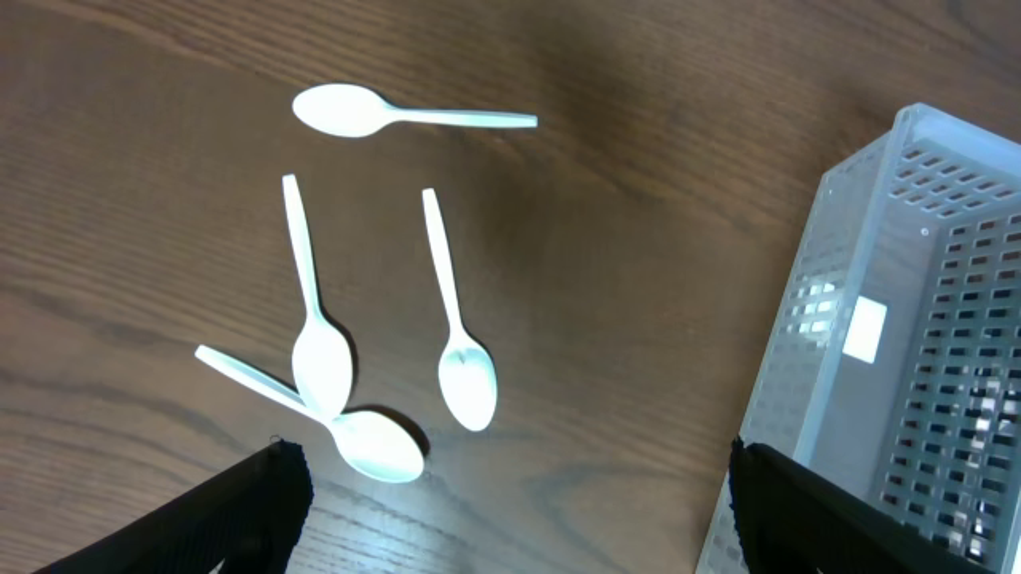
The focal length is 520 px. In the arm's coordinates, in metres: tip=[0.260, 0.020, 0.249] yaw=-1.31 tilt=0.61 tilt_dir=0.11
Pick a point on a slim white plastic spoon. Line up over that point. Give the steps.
Slim white plastic spoon: at (377, 447)
Where the gripper would land: (475, 391)
Error right in the picture: about -0.063 m
Error up in the picture: about -0.036 m
Picture right, in the arm's axes = (cos(yaw), sin(yaw)) = (cos(-1.31), sin(-1.31)) = (0.258, -0.966)
Picture up, in the arm's axes = (-sin(yaw), cos(yaw)) = (0.966, 0.258)
Move = error right * picture right + error up * picture up = -0.063 * (0.258, -0.966) + (-0.036) * (0.966, 0.258) = (-0.051, 0.052) m
Target = tip + move = (0.260, 0.020) + (-0.051, 0.052) = (0.209, 0.072) m
Distance to move = sqrt((-0.051)^2 + 0.052^2) = 0.073 m
Lined up already (within 0.02 m)? 0.073 >= 0.02, so no
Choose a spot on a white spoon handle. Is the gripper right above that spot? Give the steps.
White spoon handle: at (292, 196)
Where the gripper would land: (475, 391)
Error right in the picture: about -0.128 m
Error up in the picture: about 0.132 m
Picture right, in the arm's axes = (cos(yaw), sin(yaw)) = (cos(-1.31), sin(-1.31)) = (0.258, -0.966)
Picture up, in the arm's axes = (-sin(yaw), cos(yaw)) = (0.966, 0.258)
Move = error right * picture right + error up * picture up = -0.128 * (0.258, -0.966) + 0.132 * (0.966, 0.258) = (0.094, 0.158) m
Target = tip + move = (0.260, 0.020) + (0.094, 0.158) = (0.354, 0.178) m
Distance to move = sqrt(0.094^2 + 0.158^2) = 0.184 m
Lined up (within 0.02 m)? 0.184 >= 0.02, so no
